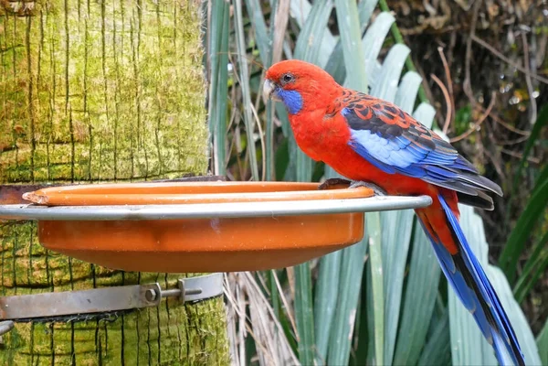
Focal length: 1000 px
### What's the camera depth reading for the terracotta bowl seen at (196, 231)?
roughly 829mm

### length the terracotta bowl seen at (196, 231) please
roughly 270mm

